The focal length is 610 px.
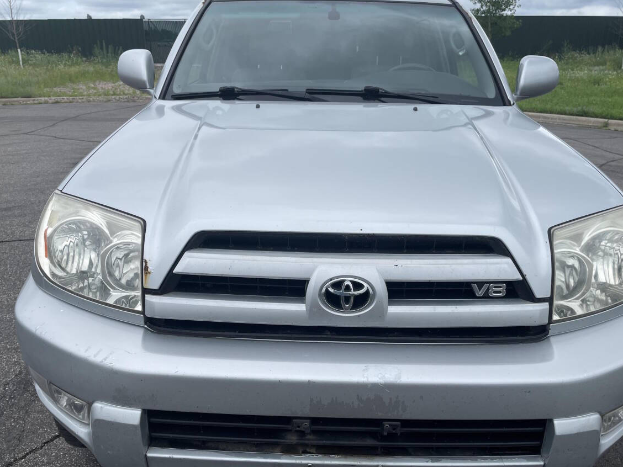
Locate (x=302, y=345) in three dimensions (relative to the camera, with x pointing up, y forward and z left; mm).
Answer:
(-293, 1590, 22)

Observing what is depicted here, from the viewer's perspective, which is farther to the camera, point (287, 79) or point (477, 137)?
point (287, 79)

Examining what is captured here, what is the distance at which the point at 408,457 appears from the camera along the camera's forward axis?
5.18 feet

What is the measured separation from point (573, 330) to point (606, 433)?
0.30m

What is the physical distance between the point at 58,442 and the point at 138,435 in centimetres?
94

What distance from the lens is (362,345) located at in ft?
5.23

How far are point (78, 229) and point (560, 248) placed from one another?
1.37 m

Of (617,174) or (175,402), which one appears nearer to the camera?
(175,402)

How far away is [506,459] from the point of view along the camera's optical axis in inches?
62.0

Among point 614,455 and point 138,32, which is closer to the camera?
point 614,455

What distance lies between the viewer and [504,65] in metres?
21.6

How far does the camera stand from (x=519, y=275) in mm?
1602

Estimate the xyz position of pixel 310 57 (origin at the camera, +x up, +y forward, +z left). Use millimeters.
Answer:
(834, 2892, 7)

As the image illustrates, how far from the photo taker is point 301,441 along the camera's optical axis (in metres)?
1.59

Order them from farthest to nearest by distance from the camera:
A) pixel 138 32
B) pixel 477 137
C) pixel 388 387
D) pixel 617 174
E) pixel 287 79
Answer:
pixel 138 32 → pixel 617 174 → pixel 287 79 → pixel 477 137 → pixel 388 387

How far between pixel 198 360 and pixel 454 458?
27.9 inches

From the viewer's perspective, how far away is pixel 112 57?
24.6 m

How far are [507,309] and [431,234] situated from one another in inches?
11.0

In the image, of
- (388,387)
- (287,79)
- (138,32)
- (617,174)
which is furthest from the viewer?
(138,32)

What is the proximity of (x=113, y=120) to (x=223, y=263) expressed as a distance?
9.79 metres

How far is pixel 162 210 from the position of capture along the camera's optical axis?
5.60 ft

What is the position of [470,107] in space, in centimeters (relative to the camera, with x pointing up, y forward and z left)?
(54, 262, -69)

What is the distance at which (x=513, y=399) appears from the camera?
151 centimetres
